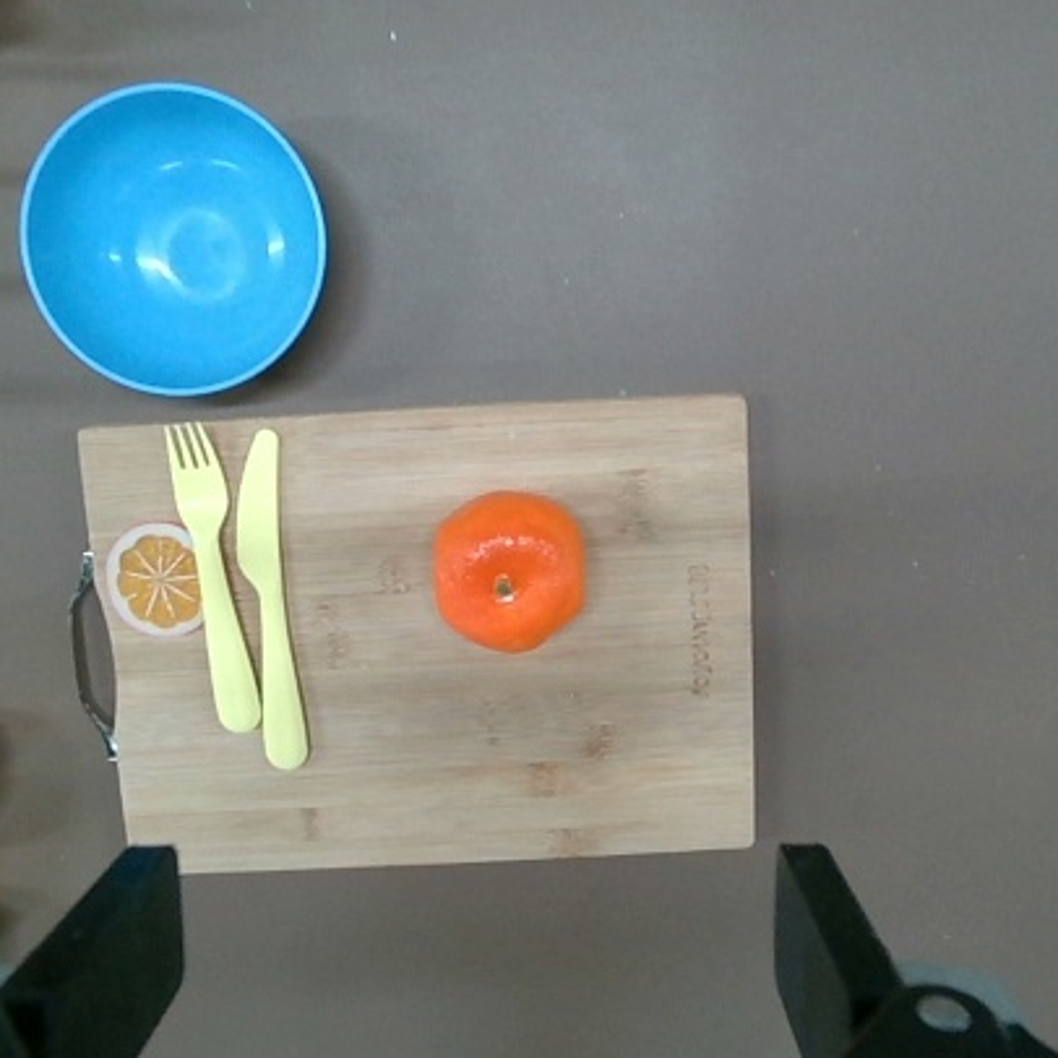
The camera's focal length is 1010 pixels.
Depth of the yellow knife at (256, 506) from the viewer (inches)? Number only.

19.7

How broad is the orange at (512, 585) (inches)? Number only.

2.6

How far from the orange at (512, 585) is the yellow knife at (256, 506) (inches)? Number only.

5.6

